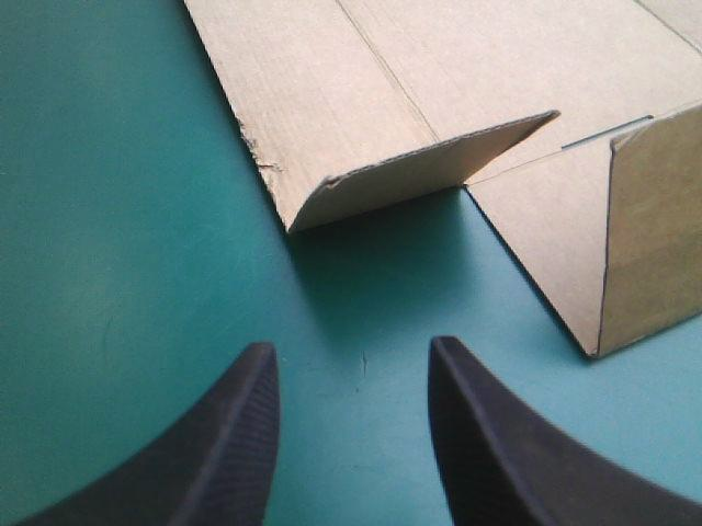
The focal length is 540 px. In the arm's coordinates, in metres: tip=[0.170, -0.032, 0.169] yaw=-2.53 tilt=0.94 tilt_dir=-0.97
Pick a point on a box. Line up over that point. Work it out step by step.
Box: pixel (439, 78)
Where the gripper would land: (351, 466)
Error right in the image ≈ 0.059 m
Error up in the image ≈ 0.213 m
Image right, in the arm's axes = (cos(yaw), sin(yaw)) = (cos(-2.53), sin(-2.53)) = (-0.819, -0.574)
Image up, in the arm's axes = (-sin(yaw), cos(yaw)) = (0.574, -0.819)
Move = error right × image right + error up × image up = 0.059 × (-0.819, -0.574) + 0.213 × (0.574, -0.819) = (0.074, -0.208) m
Target = tip + move = (0.170, -0.032) + (0.074, -0.208) = (0.244, -0.240) m
Length of the move = √(0.074² + (-0.208)²) = 0.221 m
Lined up already (within 0.02 m)? 0.221 ≥ 0.02, so no
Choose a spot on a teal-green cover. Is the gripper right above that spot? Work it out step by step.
Teal-green cover: pixel (110, 219)
Where the gripper would land: (351, 466)
Error right in the image ≈ -0.115 m
Error up in the image ≈ 0.118 m
Image right, in the arm's axes = (cos(yaw), sin(yaw)) = (cos(-2.53), sin(-2.53)) = (-0.819, -0.574)
Image up, in the arm's axes = (-sin(yaw), cos(yaw)) = (0.574, -0.819)
Move = error right × image right + error up × image up = -0.115 × (-0.819, -0.574) + 0.118 × (0.574, -0.819) = (0.162, -0.031) m
Target = tip + move = (0.170, -0.032) + (0.162, -0.031) = (0.332, -0.063) m
Length of the move = √(0.162² + (-0.031)²) = 0.165 m
Lined up (within 0.02 m)? 0.165 ≥ 0.02, so no
